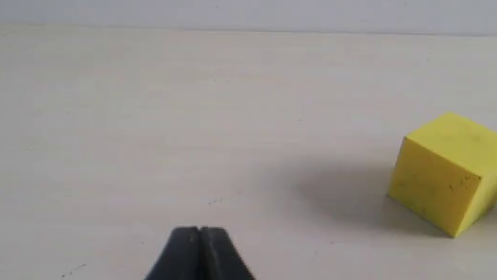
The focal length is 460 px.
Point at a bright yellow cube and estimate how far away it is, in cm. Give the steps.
Position in the image: (448, 173)
Edges: (420, 217), (480, 125)
Size in pixels = sqrt((480 - 420)**2 + (217 - 125)**2) = 110 px
Actual size ~ 8.4 cm
Depth = focal length * actual size / size in pixels = 460 * 8.4 / 110 = 35.1 cm
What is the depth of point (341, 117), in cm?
48.3
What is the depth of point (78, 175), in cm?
40.8
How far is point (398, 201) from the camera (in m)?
0.38
